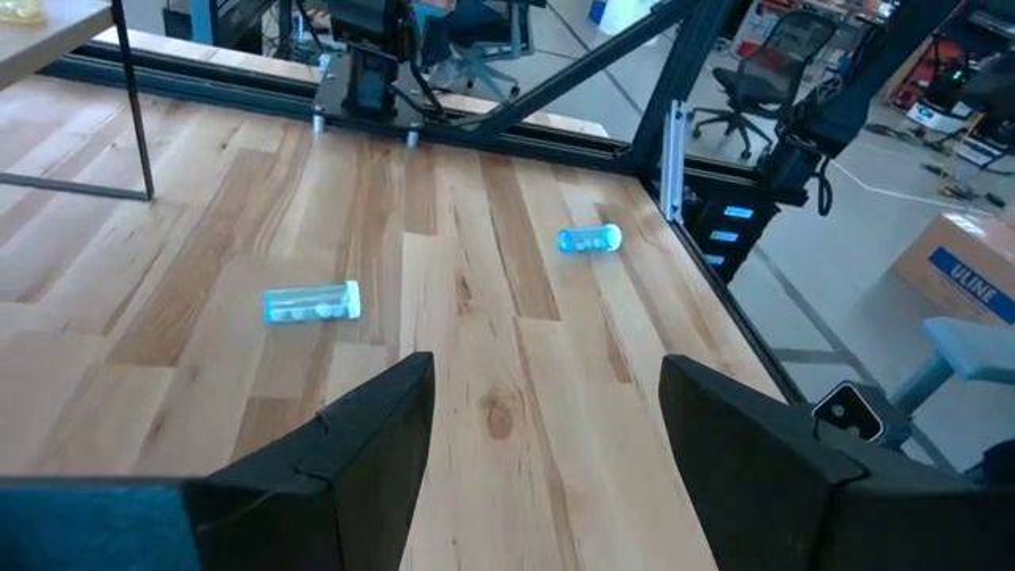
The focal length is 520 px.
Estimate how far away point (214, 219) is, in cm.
42.0
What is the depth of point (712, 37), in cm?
59.2
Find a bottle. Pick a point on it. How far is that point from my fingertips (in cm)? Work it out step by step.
Where the fingertips would meet: at (558, 379), depth ≈ 11.0 cm
Bottle: at (322, 302), depth ≈ 36.1 cm
Ahead = object depth - fingertip depth = 36.1 - 11.0 = 25.1 cm
Right of the fingertips ≈ -14.2 cm
Down from the fingertips ≈ -1.0 cm
Straight-line distance = √(ahead² + right² + down²) = √(25.1² + (-14.2)² + (-1.0)²) = 28.9 cm
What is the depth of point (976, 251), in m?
2.506
